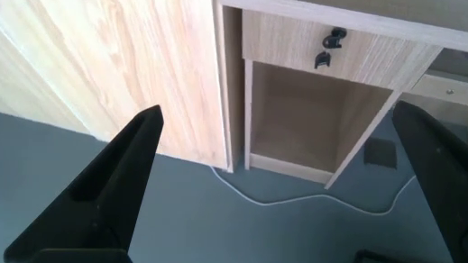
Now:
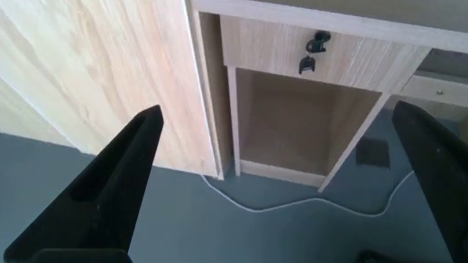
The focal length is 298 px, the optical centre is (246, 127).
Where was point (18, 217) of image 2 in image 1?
[34, 200]
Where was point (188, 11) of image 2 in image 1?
[213, 5]
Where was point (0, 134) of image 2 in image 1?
[19, 120]
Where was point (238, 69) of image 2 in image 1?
[255, 63]
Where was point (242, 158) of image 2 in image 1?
[252, 151]
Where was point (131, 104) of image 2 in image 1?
[150, 92]
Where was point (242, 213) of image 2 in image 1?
[249, 205]
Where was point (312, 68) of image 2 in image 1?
[327, 64]
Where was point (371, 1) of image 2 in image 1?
[387, 1]
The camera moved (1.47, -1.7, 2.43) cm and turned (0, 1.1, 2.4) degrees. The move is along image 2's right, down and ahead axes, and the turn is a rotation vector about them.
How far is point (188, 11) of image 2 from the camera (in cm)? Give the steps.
Match in image 1: (213, 5)
Lens distortion: small
Corrected for the turn = (213, 5) rotated by (0, -1.1, -2.4) degrees = (202, 6)
Disparity in x = 202 - 188 = 14 px
Pixels from centre = 202 - 246 = -44 px
Depth = (focal length * move right - pixels from centre * move ahead) / disparity = (298 * 1.47 - (-44) * 2.43) / 14 = (438.06 - (-106.92)) / 14 = 544.98 / 14 = 38.9 cm
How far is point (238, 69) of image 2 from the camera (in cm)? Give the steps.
Match in image 1: (255, 63)
Lens distortion: small
Corrected for the turn = (255, 63) rotated by (0, -1.1, -2.4) degrees = (247, 63)
Disparity in x = 247 - 238 = 9 px, too small to triangulate
Estimated depth: about 54.1 cm
